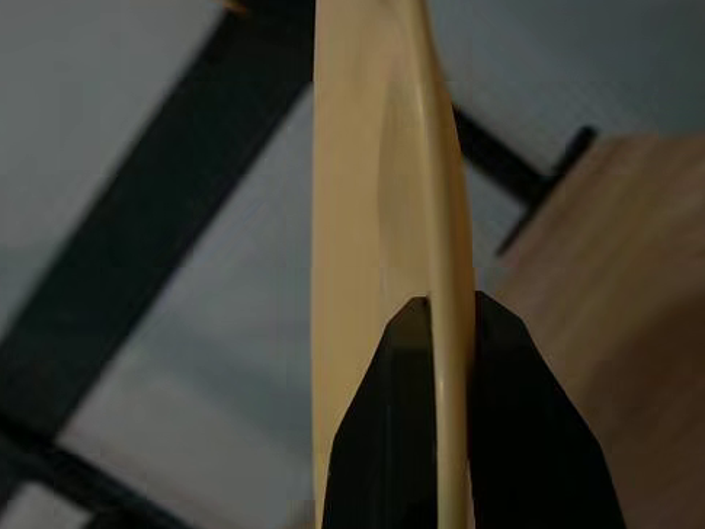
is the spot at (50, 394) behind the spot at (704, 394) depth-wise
Yes.
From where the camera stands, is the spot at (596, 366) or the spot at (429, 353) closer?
The spot at (429, 353) is the nearer one.
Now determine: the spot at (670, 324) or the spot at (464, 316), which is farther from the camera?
The spot at (670, 324) sits farther back.
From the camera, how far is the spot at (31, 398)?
About 881 millimeters.
